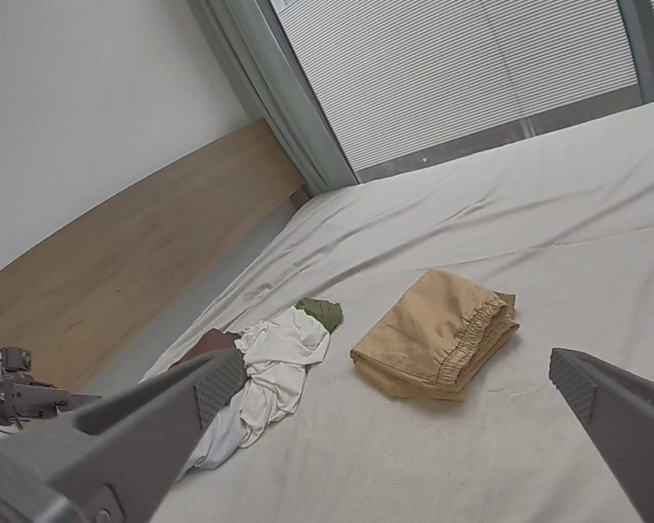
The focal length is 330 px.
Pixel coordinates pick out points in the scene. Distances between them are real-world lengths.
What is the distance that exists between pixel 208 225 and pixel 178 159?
298 mm

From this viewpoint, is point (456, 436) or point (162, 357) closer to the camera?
point (456, 436)

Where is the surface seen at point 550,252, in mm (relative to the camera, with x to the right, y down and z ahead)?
(419, -2, 553)

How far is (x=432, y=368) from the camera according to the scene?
18.37 inches

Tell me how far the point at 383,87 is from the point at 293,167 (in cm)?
60.3

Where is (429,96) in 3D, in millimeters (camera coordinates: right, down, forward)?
(407, -669, 1212)

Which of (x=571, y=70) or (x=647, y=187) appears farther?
(x=571, y=70)

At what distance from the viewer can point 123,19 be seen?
1.068 metres

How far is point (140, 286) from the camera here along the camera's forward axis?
42.74 inches

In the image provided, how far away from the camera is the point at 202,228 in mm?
1274

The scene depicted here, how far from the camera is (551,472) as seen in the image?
0.989ft

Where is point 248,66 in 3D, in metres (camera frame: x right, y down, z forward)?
(-0.387, -0.851, 1.356)

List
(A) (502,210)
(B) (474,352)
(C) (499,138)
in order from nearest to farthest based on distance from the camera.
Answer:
(B) (474,352) < (A) (502,210) < (C) (499,138)

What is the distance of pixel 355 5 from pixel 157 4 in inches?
35.49

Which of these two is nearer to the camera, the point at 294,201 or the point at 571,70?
the point at 571,70

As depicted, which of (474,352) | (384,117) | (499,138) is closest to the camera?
(474,352)

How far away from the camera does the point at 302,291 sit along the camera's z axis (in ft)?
3.139

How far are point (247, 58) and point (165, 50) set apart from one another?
0.367 metres

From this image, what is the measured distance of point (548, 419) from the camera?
351 mm

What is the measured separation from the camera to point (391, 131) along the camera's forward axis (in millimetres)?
1392

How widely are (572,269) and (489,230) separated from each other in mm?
251

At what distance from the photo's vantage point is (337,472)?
1.554 feet

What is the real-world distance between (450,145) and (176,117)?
3.829 ft
